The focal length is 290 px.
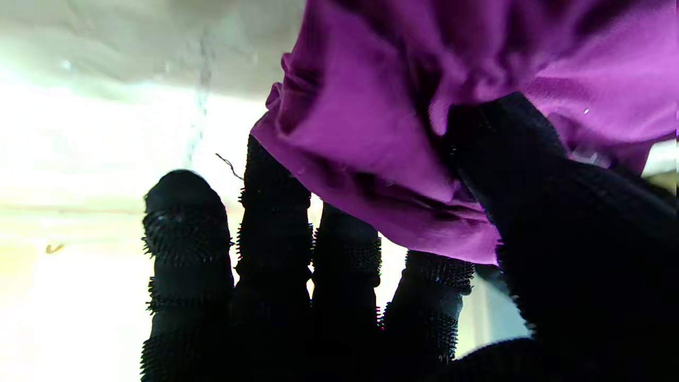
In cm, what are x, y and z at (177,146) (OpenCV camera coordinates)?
(-7.0, -2.2, 13.0)

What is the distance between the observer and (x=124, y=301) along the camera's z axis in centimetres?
34.4

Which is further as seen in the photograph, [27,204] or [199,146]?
[27,204]

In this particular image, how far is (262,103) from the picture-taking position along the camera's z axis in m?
0.107

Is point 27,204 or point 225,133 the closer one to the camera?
point 225,133

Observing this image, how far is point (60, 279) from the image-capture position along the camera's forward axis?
12.64 inches

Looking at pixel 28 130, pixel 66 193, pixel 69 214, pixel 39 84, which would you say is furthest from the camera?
pixel 69 214

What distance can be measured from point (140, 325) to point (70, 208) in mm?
211

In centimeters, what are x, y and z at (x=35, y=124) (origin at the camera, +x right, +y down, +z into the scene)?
(-10.8, -2.5, 10.2)

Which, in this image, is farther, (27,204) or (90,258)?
(90,258)

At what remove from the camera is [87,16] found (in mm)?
66

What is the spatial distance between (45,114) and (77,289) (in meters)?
0.328

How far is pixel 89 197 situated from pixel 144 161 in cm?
7.9

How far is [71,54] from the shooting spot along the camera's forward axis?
7.6cm

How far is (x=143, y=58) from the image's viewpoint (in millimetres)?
80

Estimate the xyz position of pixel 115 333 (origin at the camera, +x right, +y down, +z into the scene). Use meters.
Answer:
(-0.253, 0.161, 0.331)

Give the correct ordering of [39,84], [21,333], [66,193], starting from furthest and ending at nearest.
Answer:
[21,333], [66,193], [39,84]

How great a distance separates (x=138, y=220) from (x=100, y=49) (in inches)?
8.55

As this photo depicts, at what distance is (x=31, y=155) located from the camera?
12.4 centimetres

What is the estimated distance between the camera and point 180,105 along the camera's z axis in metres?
0.102

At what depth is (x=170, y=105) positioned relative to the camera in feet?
0.332

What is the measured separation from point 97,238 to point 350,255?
0.339 m
